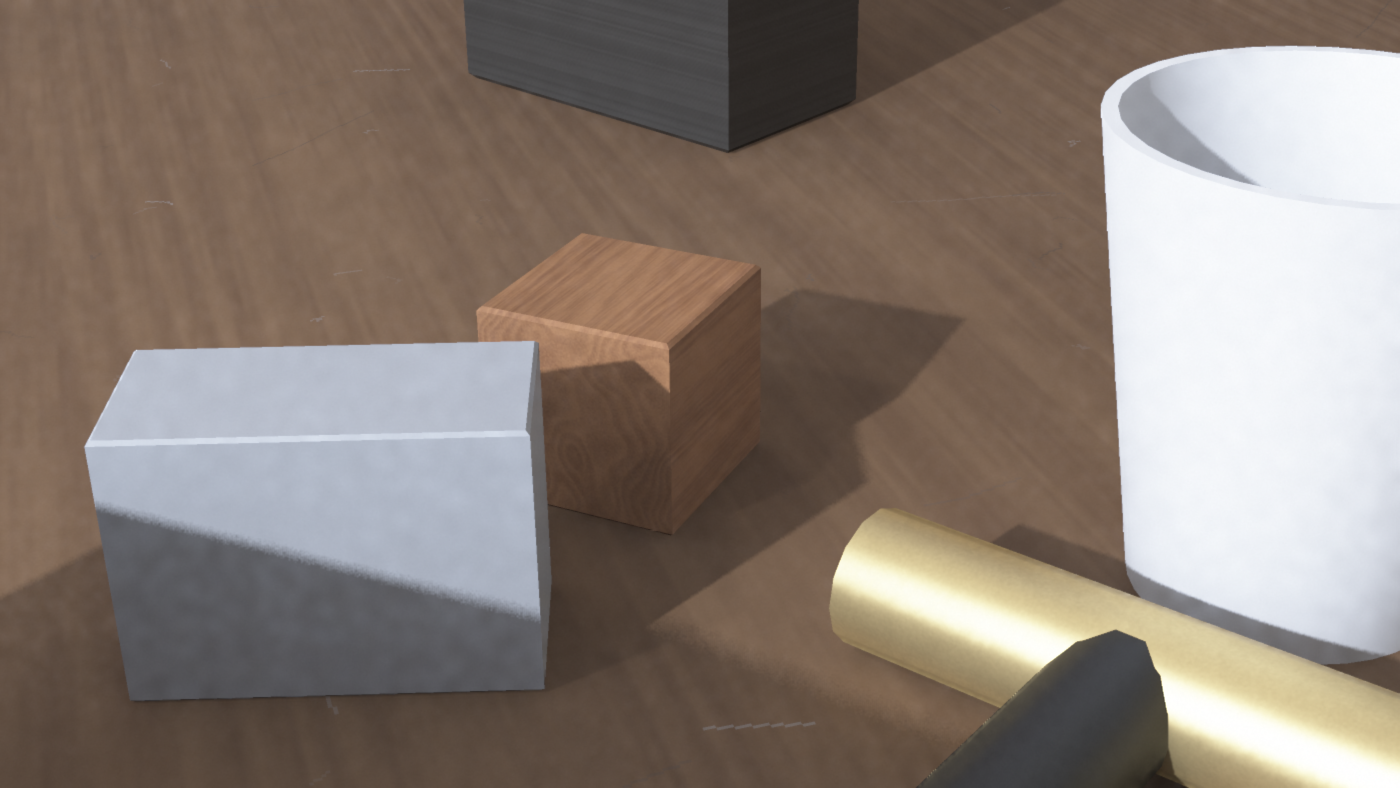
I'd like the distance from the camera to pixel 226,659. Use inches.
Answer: around 13.6 inches
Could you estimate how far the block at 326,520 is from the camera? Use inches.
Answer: around 13.1 inches
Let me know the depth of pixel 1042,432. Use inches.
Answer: around 17.2 inches
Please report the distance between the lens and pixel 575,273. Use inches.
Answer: around 16.1 inches
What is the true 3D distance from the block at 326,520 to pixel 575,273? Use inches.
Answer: around 3.9 inches
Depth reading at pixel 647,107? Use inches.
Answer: around 24.2 inches
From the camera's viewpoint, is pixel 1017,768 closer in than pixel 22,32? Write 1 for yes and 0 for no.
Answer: 1
